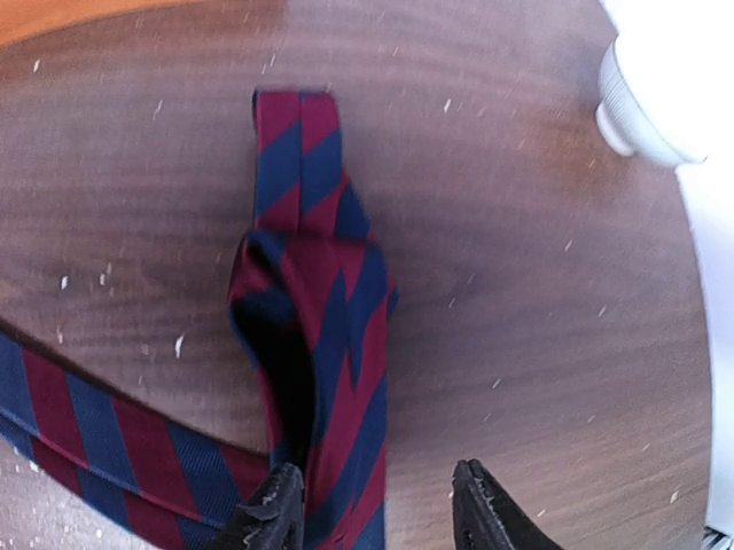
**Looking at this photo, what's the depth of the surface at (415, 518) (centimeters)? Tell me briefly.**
From the lens, the surface at (415, 518) is about 15.9 cm away.

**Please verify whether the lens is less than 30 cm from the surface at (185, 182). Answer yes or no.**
yes

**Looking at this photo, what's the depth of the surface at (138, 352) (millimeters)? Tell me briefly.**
The z-distance from the camera to the surface at (138, 352) is 147 mm.

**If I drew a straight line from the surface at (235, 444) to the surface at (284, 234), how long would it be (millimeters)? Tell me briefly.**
Measured point to point, the surface at (235, 444) and the surface at (284, 234) are 92 mm apart.

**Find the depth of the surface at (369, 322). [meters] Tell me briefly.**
The surface at (369, 322) lies at roughly 0.149 m from the camera.

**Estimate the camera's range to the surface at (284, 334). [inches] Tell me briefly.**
The surface at (284, 334) sits 5.6 in from the camera.

